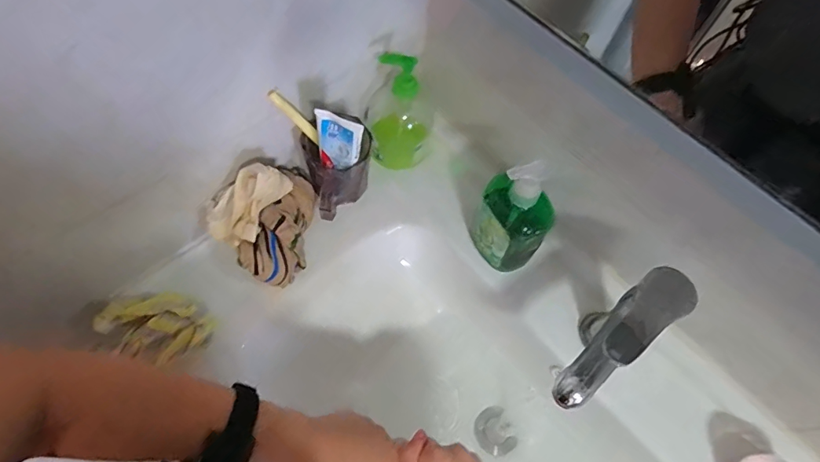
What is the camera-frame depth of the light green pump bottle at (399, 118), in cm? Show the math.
Edge pixels: (412, 55), (388, 169)
True size across the view ≈ 14.3 cm
Size in the image = sqrt((412 - 388)^2 + (169 - 55)^2) = 116 px
Focal length ≈ 470 px
Distance from the camera = focal length * true size / size in the image = 470 * 14.3 / 116 = 57.9 cm
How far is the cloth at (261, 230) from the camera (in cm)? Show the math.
Edge pixels: (261, 159), (261, 282)
True size across the view ≈ 14.0 cm
Size in the image = 282 - 159 = 123 px
Distance from the camera = focal length * true size / size in the image = 470 * 14.0 / 123 = 53.5 cm
